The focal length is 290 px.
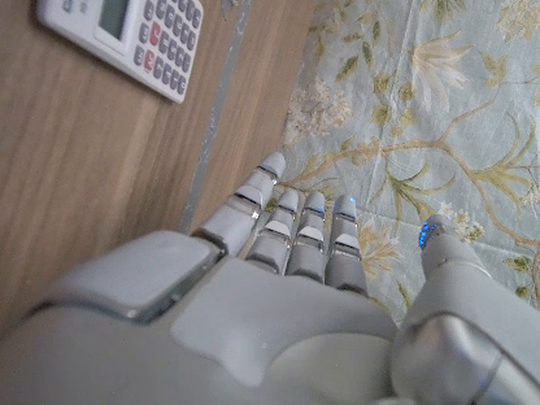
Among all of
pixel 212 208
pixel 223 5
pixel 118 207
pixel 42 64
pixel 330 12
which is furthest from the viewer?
pixel 330 12

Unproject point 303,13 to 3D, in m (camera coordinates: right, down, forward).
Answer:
(0.055, -0.271, 0.452)

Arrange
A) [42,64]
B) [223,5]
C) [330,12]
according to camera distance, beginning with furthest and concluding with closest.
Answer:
1. [330,12]
2. [223,5]
3. [42,64]

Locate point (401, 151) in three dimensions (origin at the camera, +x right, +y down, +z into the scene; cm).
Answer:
(21.9, -7.9, 44.7)

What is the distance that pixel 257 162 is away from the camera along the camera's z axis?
16.14 inches

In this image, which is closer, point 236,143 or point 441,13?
point 236,143

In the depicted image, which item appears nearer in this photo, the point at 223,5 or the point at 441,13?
the point at 223,5

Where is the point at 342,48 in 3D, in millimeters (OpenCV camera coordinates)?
(125, -242, 482)

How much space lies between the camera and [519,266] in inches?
16.01

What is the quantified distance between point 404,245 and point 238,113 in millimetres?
331

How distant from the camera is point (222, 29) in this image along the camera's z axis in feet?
0.75

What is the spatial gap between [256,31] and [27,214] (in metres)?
0.24

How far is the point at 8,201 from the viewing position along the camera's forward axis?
0.396 feet

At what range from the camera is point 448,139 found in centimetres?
42.6

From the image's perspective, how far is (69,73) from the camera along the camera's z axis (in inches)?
5.05

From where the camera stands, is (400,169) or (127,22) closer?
(127,22)

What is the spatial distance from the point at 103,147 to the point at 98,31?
4.6 centimetres

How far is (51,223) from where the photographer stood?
13.8 centimetres

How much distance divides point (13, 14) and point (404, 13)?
51.1 cm

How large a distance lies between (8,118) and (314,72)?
0.45m

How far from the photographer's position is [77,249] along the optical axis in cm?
15.5

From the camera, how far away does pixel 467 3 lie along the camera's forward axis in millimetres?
415

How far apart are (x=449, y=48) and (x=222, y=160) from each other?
40.7 centimetres
